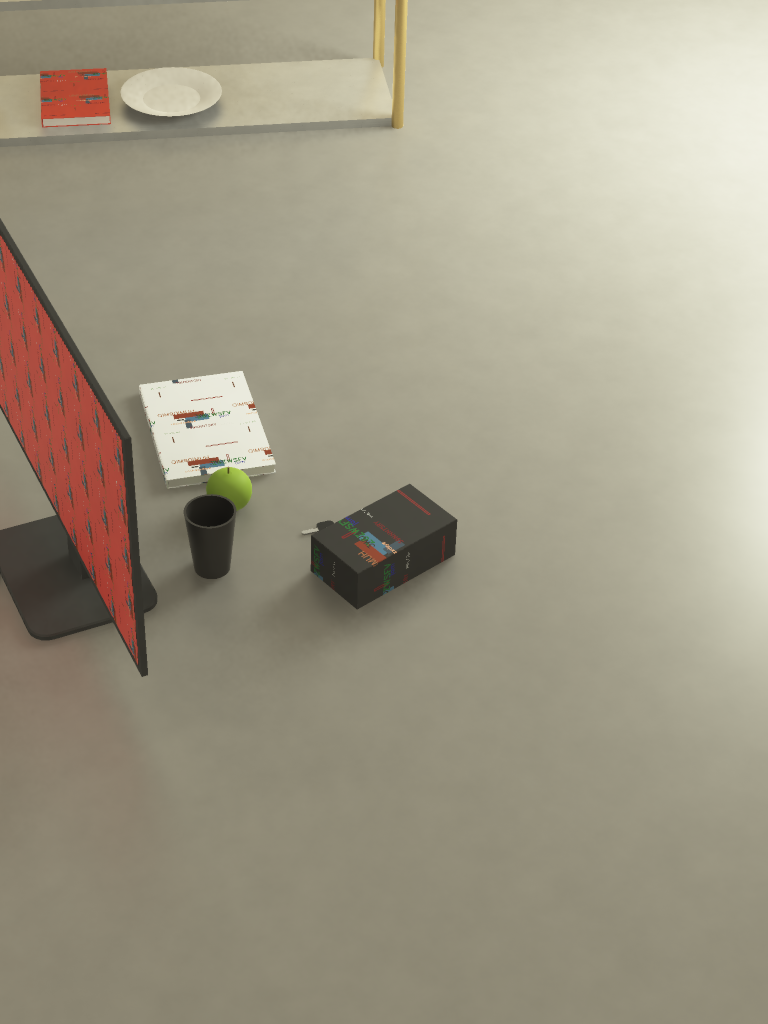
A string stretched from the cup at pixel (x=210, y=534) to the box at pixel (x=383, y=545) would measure 0.22 metres.
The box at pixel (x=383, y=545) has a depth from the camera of 2.54 metres.
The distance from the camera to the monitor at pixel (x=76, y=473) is 2.37 metres.
